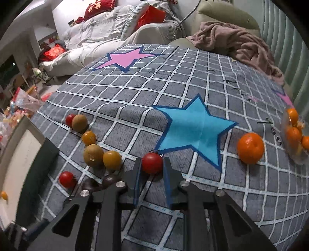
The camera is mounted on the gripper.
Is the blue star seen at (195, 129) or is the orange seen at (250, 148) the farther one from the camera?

the blue star

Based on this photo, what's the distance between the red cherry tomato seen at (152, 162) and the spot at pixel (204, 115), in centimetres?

10.7 centimetres

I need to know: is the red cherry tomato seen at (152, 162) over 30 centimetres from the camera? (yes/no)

no

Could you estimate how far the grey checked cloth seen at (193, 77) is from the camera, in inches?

9.0 inches

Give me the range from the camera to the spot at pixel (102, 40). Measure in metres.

1.203 metres

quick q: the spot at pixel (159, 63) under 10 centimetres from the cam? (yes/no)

no

